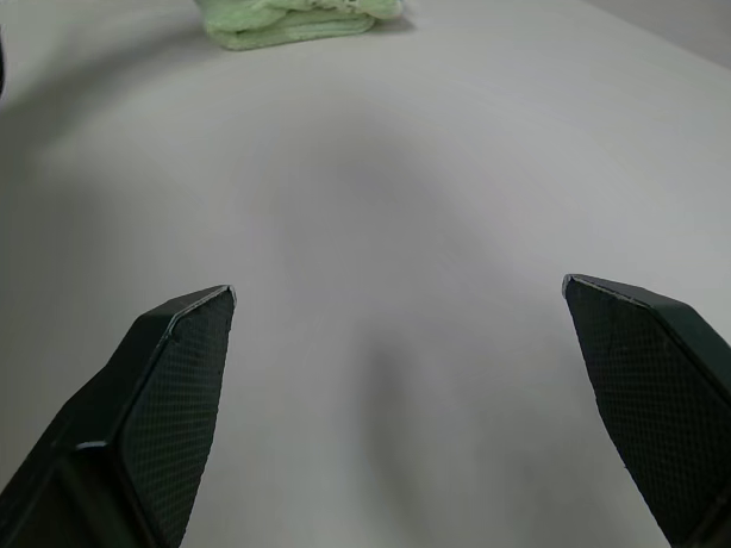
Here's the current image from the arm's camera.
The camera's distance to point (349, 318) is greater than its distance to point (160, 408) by 13.0cm.
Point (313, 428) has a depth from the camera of 16.1cm.
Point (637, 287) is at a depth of 8.6cm.
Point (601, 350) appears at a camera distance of 8.7cm.
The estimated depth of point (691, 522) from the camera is 6.4cm.
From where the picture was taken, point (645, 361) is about 7.4cm away.
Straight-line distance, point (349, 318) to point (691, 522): 14.1cm.
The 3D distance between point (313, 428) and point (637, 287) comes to 11.3cm.
